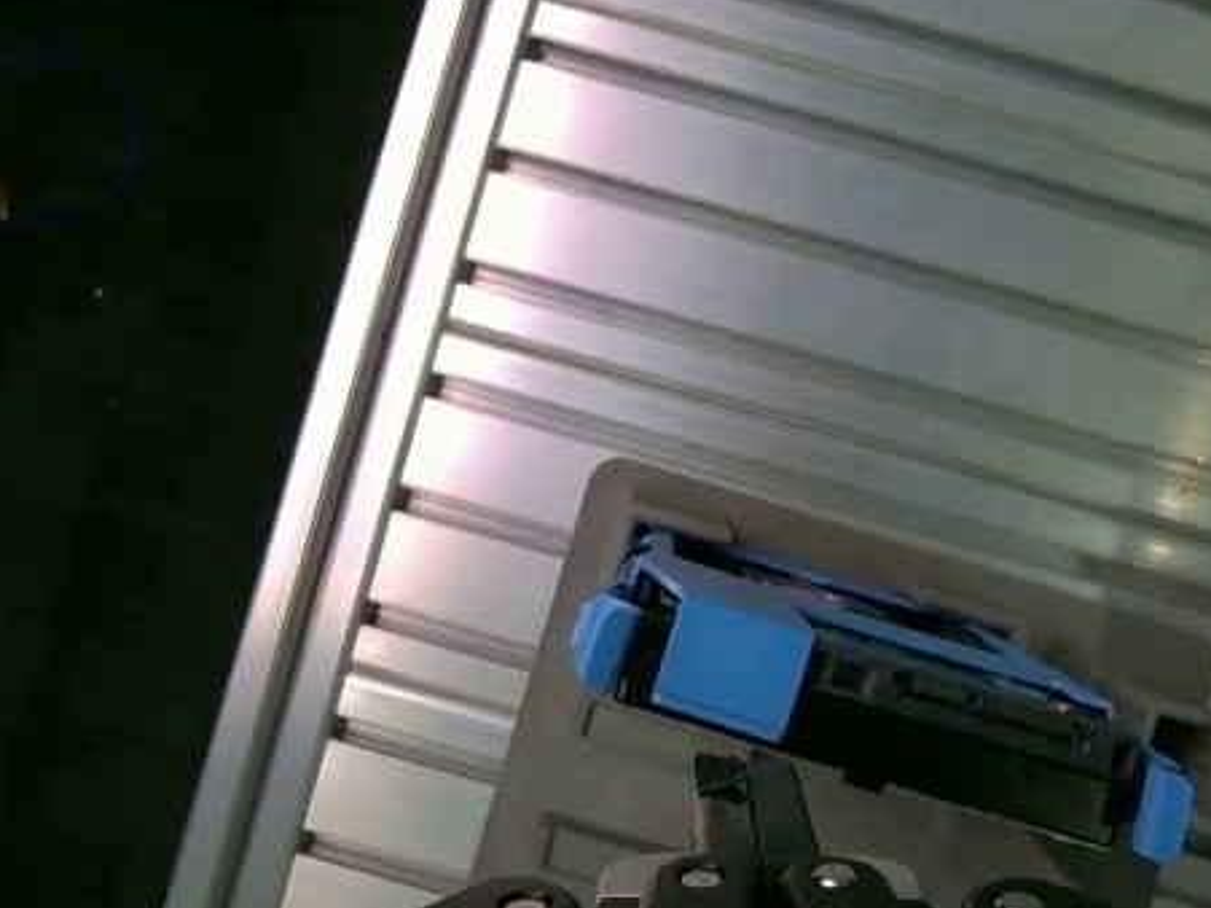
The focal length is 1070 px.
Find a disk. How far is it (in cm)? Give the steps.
Position in the image: (951, 707)
Edges: (591, 597), (1190, 785)
Apparent size = √((1190 − 591)² + (785 − 597)²) = 628 px
Actual size ≈ 11.4 cm
Depth = focal length × actual size / apparent size = 1070 × 11.4 / 628 = 19.4 cm
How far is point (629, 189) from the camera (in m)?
0.363
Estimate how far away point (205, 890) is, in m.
0.351
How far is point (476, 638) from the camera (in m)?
0.357
